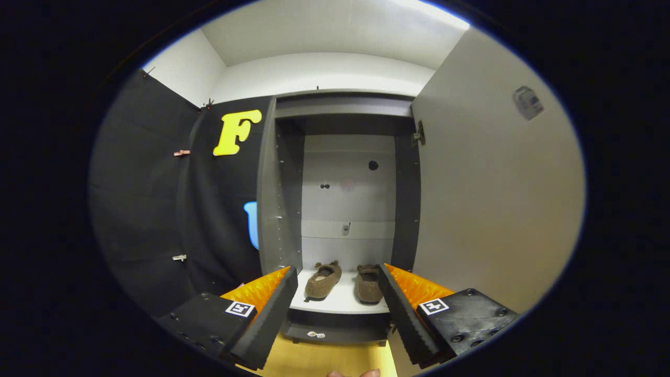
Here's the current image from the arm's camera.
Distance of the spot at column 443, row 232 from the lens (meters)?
The spot at column 443, row 232 sits about 0.250 m away.

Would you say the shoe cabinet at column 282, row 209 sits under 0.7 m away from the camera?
Yes

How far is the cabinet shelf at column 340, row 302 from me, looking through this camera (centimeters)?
About 36.0 cm from the camera.

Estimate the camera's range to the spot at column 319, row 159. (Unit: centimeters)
It's about 62.1 cm away.

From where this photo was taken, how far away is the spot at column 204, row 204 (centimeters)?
That's 64.4 cm.

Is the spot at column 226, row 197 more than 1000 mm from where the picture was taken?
No

